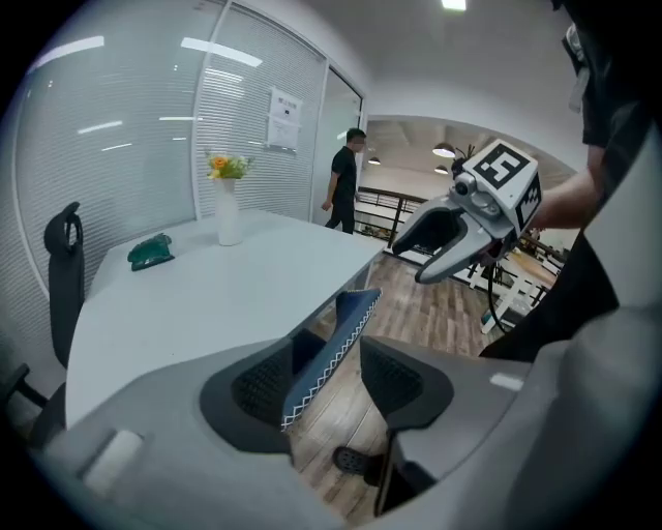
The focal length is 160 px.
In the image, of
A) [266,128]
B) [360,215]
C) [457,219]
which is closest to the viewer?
[457,219]

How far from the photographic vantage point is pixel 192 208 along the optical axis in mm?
759

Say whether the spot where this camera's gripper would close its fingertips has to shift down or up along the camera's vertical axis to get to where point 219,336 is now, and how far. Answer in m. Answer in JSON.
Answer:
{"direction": "down", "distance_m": 0.073}

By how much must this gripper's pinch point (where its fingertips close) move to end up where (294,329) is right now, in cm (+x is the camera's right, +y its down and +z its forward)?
(-6.9, 6.7, 15.1)

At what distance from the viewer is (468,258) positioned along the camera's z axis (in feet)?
0.447

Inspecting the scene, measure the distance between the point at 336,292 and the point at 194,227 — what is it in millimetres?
839

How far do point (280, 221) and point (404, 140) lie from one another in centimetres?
353.1

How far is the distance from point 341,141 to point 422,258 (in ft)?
6.675

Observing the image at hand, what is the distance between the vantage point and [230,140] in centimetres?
75.8

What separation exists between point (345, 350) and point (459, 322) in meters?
1.701

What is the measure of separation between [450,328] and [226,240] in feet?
5.781

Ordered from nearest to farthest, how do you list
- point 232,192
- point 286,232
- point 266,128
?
point 232,192, point 286,232, point 266,128

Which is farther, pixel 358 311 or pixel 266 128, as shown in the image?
pixel 266 128

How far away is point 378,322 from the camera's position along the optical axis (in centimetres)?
122.4

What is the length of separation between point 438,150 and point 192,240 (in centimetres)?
406.6

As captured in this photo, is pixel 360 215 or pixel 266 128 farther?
pixel 360 215

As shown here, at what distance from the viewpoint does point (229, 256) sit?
45.0 cm

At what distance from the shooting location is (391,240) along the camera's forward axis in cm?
242.6

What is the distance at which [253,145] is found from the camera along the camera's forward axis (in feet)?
2.966

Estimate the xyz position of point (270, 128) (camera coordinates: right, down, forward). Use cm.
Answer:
(-44.3, -103.1, 93.2)

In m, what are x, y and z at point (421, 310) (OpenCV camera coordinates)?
(0.924, 0.471, 1.362)

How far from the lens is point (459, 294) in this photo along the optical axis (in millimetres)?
1594

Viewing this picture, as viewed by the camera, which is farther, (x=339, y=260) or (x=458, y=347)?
(x=458, y=347)

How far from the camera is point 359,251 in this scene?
58.7 centimetres

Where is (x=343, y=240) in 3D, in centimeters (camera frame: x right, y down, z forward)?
(6.9, -9.6, 66.9)

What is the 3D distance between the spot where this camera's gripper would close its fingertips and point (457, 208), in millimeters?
208

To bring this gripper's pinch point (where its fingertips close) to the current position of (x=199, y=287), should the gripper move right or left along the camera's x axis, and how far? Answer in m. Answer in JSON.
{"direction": "left", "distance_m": 0.319}
